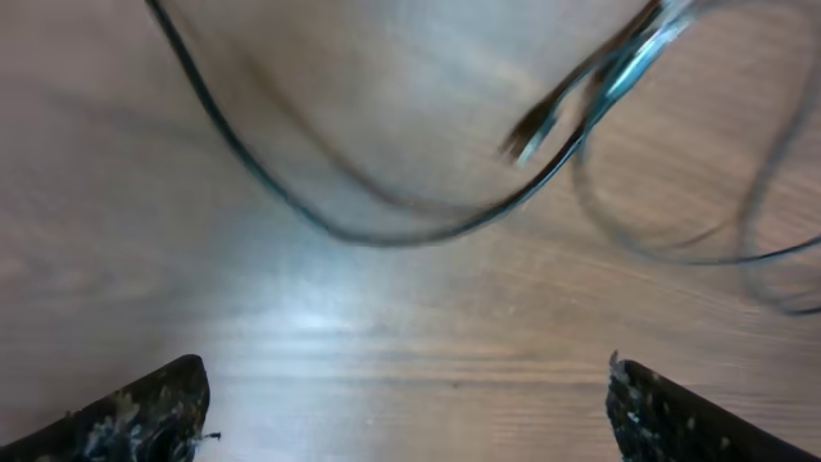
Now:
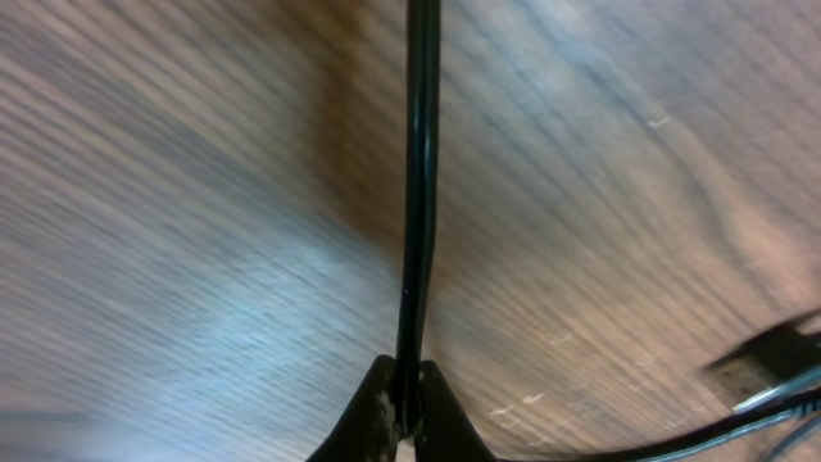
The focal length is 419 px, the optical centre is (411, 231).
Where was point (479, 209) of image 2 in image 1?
[323, 109]
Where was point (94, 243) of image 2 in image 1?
[149, 194]
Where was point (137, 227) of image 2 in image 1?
[165, 179]
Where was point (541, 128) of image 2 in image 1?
[333, 55]
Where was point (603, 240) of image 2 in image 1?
[399, 101]
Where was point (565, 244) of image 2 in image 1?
[379, 111]
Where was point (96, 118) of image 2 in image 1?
[126, 131]
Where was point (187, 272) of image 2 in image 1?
[198, 194]
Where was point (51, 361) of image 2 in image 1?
[155, 265]
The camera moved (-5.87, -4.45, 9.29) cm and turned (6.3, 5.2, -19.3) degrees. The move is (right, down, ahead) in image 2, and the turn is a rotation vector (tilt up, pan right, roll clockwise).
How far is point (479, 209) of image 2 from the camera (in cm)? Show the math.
Match in image 1: (323, 109)
Lens distortion: small
With the camera's turn undone = (323, 109) rotated by (-6.3, -5.2, 19.3) degrees = (324, 127)
Disparity in x = 324 - 479 = -155 px
Pixels from centre = 324 - 411 = -87 px
Depth = (focal length · move right - pixels from centre · move ahead) / disparity = (419 · (-5.87) - (-87) · 9.29) / (-155) = (-2459.53 - (-808.23)) / (-155) = -1651.3 / (-155) = 10.7 cm
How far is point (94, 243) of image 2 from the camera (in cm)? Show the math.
Match in image 1: (149, 194)
Lens distortion: small
With the camera's turn undone = (149, 194) rotated by (-6.3, -5.2, 19.3) degrees = (119, 144)
Disparity in y = 144 - 243 = -99 px
Pixels from centre = 144 - 231 = -87 px
Depth = (focal length · move down - pixels from centre · move ahead) / disparity = (419 · (-4.45) - (-87) · 9.29) / (-99) = (-1864.55 - (-808.23)) / (-99) = -1056.32 / (-99) = 10.7 cm
